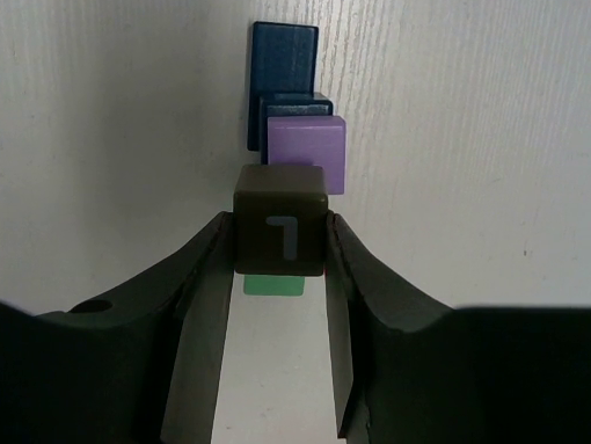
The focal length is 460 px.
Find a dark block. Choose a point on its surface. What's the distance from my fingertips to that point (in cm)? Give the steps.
Where the fingertips would meet: pixel (281, 223), depth ~ 14.9 cm
Dark block: pixel (279, 233), depth ~ 14.3 cm
Forward = object depth - fingertip depth = 14.3 - 14.9 = -0.6 cm
Right of the fingertips ~ 0.0 cm
Down from the fingertips ~ 0.3 cm
Total distance = sqrt(forward**2 + right**2 + down**2) = sqrt((-0.6)**2 + 0.0**2 + 0.3**2) = 0.7 cm
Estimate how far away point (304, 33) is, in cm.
20.5
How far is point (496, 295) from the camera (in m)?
0.28
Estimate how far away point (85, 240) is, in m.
0.24
